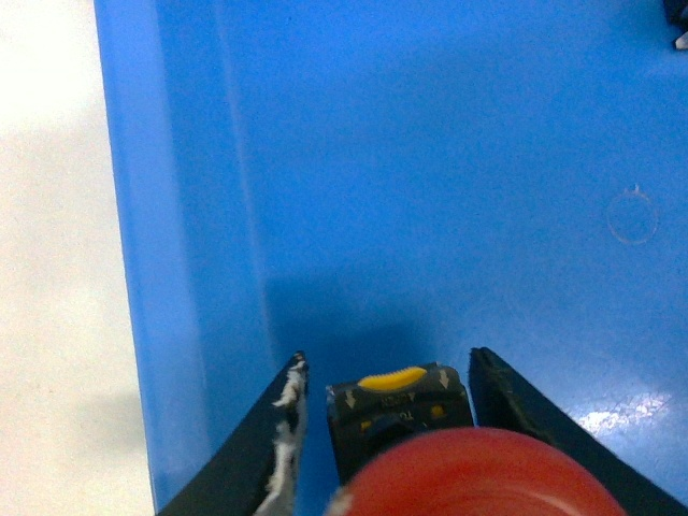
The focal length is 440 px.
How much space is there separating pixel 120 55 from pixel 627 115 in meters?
0.149

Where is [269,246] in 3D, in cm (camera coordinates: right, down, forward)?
(-2.4, -0.7, 12.3)

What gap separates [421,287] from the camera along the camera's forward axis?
0.413ft

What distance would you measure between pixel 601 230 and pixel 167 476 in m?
0.134

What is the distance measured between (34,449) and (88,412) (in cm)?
1.6

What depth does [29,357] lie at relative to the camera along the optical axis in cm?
12.4

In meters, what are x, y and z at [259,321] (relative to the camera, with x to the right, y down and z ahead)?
(-0.025, 0.013, 0.116)

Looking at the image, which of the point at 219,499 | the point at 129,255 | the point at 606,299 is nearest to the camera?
the point at 219,499

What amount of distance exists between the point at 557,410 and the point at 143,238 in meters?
0.101

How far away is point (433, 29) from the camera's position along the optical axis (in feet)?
0.453

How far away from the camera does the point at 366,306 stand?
4.88 inches

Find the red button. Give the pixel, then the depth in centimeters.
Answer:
[473, 477], 5.6 centimeters

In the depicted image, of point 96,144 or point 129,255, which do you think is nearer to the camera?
point 129,255

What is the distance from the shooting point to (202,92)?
0.125m

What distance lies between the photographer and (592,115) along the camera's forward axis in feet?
0.445

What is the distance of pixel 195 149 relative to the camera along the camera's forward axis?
0.403 feet

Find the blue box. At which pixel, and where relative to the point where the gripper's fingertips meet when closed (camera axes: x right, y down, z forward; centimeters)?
(430,161), offset (1.5, -5.6, 3.2)

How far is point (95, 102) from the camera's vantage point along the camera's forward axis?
0.449ft
